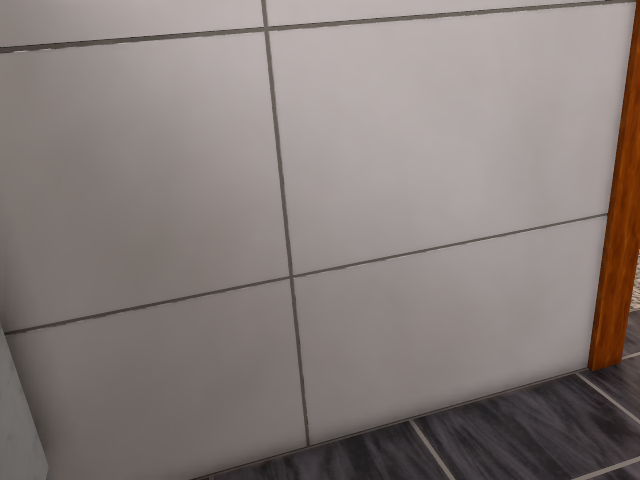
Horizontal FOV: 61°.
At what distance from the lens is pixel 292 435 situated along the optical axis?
790mm

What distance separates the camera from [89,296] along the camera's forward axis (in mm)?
631

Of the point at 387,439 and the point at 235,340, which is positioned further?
the point at 387,439

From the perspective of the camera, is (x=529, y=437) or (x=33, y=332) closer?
(x=33, y=332)

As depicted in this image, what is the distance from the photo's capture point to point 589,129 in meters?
0.76

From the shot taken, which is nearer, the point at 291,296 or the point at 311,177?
the point at 311,177

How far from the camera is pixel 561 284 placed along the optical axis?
2.783ft

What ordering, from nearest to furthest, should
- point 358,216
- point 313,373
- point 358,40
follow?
point 358,40 → point 358,216 → point 313,373

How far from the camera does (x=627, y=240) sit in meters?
0.84

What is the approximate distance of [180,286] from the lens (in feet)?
2.17

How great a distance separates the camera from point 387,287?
75.2 centimetres

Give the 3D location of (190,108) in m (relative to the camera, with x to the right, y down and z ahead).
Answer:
(-0.142, -0.144, 0.594)

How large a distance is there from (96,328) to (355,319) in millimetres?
334

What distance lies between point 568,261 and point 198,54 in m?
0.62

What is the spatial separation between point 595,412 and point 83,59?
846mm

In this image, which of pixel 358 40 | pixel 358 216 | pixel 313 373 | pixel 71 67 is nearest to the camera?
pixel 71 67

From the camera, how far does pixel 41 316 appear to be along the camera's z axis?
62.2cm

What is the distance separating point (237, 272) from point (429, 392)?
37.5cm

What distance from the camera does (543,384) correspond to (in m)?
0.90

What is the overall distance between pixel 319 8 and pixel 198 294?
0.36 m

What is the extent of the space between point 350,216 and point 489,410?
1.329 feet

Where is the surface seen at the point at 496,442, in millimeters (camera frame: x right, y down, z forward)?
(256, 294, 788)

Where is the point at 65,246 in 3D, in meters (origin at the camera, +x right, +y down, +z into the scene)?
(-0.283, 0.007, 0.604)
